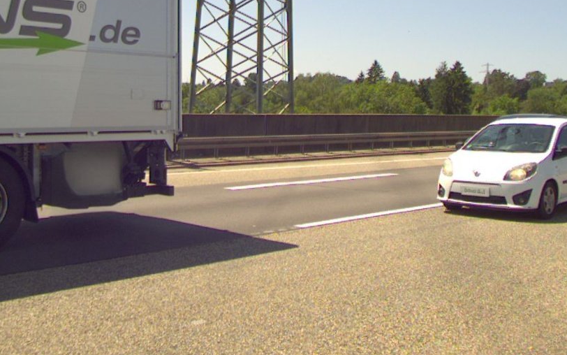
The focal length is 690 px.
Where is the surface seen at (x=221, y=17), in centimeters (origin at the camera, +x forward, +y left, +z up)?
(5427, 493, 1222)

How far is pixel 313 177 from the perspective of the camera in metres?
16.6

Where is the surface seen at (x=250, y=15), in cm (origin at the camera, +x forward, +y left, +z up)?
(5932, 287, 1346)

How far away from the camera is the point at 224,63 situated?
6003cm

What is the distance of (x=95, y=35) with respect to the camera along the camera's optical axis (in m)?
7.76

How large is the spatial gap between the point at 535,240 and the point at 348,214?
2.58 m

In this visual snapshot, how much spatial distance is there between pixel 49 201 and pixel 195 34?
48669mm

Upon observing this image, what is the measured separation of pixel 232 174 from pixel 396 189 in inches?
172

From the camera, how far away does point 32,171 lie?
7.85m

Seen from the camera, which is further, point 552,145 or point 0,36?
point 552,145

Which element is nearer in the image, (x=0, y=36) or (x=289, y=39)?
(x=0, y=36)

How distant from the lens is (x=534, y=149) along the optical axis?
11.1 metres

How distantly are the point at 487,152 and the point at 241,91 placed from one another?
5010 cm

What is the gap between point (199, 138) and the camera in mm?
19605

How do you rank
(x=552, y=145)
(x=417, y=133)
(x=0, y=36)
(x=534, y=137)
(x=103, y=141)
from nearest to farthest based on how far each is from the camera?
(x=0, y=36), (x=103, y=141), (x=552, y=145), (x=534, y=137), (x=417, y=133)

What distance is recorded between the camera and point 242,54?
53561 mm

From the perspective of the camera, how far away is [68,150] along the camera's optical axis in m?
8.31

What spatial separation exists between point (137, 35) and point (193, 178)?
300 inches

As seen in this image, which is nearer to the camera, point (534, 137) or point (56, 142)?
point (56, 142)

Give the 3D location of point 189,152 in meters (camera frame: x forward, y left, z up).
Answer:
(20.92, 2.87, 0.72)

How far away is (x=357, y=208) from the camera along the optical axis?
37.1 feet

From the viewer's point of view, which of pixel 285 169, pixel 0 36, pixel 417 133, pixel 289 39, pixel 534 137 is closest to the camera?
pixel 0 36

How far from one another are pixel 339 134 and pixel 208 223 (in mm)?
15482
